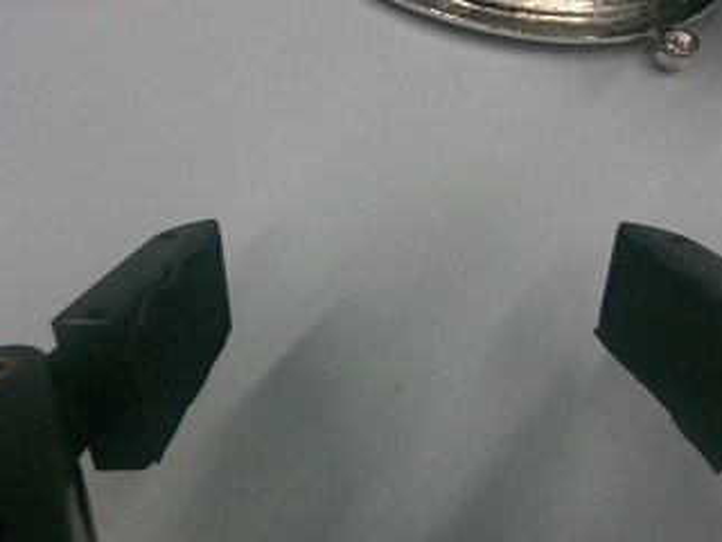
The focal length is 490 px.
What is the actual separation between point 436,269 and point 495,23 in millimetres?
94

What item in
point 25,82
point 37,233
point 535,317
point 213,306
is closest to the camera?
point 213,306

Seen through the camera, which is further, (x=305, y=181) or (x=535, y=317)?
(x=305, y=181)

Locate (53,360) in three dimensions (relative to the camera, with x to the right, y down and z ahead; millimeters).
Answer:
(-41, 12, 67)

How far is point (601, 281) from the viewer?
0.385 feet

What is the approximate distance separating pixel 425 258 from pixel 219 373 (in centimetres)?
5.7

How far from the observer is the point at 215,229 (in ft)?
0.318

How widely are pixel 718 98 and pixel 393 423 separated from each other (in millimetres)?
138

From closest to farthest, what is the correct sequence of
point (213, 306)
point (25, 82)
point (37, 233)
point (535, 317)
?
1. point (213, 306)
2. point (535, 317)
3. point (37, 233)
4. point (25, 82)

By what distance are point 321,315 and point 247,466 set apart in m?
0.037

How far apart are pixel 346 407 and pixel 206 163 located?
3.30 inches

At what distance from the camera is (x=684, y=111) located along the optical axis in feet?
0.462

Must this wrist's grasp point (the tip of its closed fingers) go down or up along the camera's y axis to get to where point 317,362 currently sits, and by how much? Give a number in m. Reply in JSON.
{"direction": "down", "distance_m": 0.026}

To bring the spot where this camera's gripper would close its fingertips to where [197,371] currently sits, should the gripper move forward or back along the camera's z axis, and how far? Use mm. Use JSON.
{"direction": "back", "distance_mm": 21}

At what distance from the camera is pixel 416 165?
140 mm

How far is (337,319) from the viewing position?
11.9 cm

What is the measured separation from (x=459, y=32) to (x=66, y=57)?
0.138m

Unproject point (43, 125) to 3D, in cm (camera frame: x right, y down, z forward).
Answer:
(-10.1, -4.6, 16.0)

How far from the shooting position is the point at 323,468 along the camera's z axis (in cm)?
10.3

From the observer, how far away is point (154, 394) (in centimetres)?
7.3

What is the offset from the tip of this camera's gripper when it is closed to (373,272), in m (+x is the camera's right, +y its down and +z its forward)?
(-0.007, 0.005, 0.017)

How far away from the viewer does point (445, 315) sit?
0.383 ft

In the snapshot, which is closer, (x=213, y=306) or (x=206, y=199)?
(x=213, y=306)

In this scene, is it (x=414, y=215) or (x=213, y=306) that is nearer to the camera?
(x=213, y=306)

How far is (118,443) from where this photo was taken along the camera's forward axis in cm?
7.1

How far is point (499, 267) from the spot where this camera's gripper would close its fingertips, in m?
0.029

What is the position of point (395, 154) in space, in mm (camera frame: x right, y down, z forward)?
(10, -34, 142)
